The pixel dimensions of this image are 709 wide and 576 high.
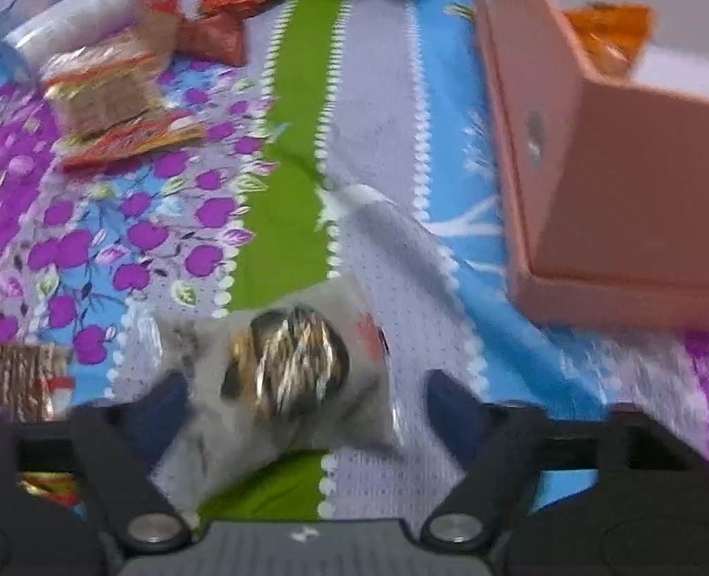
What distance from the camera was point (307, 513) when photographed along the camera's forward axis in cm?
16.6

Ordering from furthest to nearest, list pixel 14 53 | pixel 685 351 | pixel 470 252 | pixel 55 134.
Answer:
pixel 14 53
pixel 55 134
pixel 470 252
pixel 685 351

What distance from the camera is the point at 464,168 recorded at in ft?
0.895

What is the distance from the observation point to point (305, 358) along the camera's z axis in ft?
0.542

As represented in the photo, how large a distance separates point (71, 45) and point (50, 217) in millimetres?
216

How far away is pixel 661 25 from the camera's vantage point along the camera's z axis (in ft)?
1.150

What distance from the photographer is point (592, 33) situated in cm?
22.0

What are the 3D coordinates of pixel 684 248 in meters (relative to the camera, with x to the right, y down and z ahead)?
(0.125, -0.013, 0.165)

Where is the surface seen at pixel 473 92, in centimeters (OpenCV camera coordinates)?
(7.9, -12.5, 31.2)

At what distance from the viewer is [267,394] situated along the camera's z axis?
160 mm

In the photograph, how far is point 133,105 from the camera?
32.3cm

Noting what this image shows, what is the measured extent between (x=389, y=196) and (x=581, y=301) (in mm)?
115

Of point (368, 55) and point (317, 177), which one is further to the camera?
point (368, 55)

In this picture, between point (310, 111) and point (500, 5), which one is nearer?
point (500, 5)

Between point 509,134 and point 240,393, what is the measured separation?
0.583 ft

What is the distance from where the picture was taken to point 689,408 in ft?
0.579

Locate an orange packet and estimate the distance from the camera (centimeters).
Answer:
(608, 30), 21.7 centimeters

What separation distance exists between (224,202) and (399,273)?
3.93 inches

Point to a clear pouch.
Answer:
(291, 375)
